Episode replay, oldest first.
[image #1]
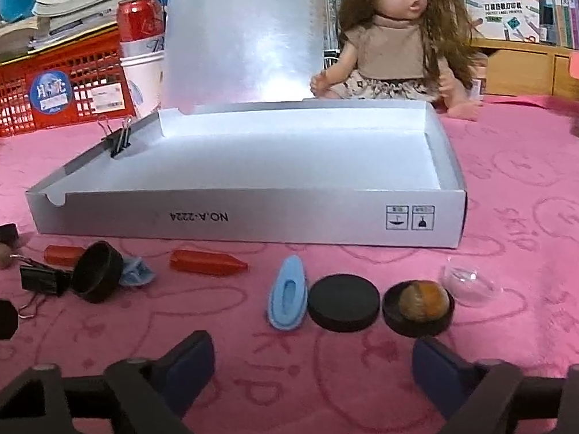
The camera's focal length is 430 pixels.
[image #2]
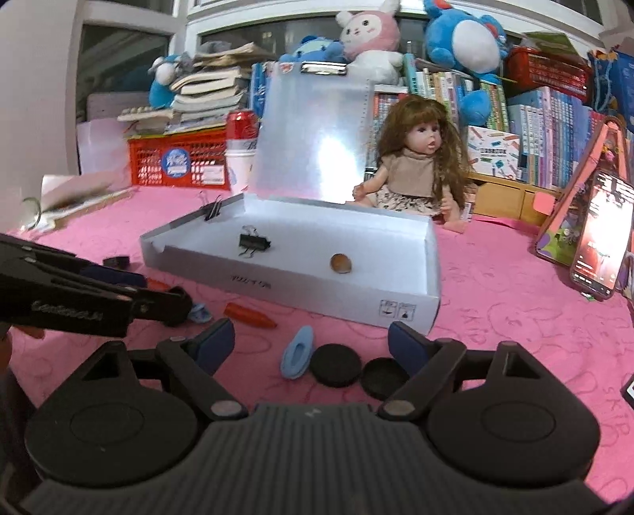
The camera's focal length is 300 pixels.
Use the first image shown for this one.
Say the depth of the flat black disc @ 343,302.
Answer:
The scene depth at the flat black disc @ 343,302 is 0.193 m.
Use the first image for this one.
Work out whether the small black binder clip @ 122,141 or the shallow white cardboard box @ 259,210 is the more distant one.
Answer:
In terms of distance to the camera, between the small black binder clip @ 122,141 and the shallow white cardboard box @ 259,210 the larger belongs to the small black binder clip.
